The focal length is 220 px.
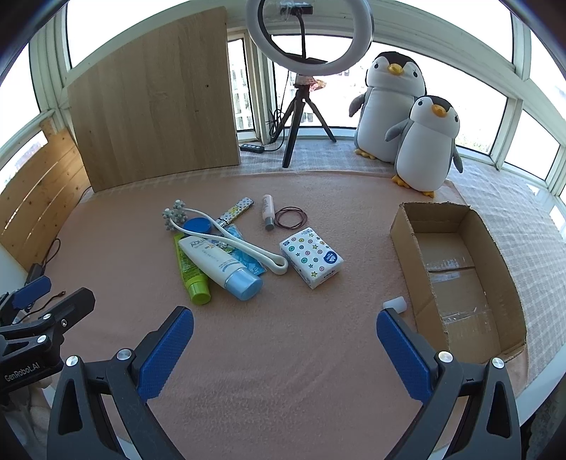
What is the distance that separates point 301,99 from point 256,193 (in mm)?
241

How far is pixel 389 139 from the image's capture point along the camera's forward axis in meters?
0.380

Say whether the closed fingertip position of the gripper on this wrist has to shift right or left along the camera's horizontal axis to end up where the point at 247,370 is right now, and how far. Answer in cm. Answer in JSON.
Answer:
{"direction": "left", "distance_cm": 4.4}

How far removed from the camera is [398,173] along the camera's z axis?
41.1 cm

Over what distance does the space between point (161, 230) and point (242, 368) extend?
296 millimetres

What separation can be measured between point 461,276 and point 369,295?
175 mm

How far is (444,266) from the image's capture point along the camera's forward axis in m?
0.280

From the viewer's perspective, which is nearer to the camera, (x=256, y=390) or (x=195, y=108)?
(x=256, y=390)

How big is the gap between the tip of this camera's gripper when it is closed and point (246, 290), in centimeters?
13.4

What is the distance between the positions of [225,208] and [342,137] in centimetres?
40.0

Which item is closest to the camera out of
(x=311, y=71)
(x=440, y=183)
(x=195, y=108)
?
(x=311, y=71)

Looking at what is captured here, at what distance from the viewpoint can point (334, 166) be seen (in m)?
0.470

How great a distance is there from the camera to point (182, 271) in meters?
0.302

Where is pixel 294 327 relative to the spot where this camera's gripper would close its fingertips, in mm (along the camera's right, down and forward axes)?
(12, 63, 126)

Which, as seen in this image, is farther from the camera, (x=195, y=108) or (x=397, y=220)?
(x=195, y=108)

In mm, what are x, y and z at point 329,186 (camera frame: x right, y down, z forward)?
(90, -119, 419)

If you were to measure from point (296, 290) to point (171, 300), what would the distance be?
7.22 inches

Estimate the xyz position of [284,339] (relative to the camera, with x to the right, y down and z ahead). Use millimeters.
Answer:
(1, 113, 245)

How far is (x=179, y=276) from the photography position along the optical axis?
1.013 feet

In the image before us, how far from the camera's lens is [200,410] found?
18.8 centimetres

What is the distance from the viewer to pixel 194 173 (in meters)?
0.495

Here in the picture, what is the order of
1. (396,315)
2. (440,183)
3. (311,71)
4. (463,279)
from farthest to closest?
(440,183) → (311,71) → (463,279) → (396,315)

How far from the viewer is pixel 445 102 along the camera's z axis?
0.255 meters

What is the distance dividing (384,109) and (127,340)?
2.156ft

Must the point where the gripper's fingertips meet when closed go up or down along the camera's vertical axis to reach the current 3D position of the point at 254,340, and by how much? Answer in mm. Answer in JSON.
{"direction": "down", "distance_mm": 79}

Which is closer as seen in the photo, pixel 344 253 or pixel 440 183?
pixel 344 253

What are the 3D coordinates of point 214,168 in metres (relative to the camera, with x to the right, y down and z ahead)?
(-0.173, -0.189, 0.497)
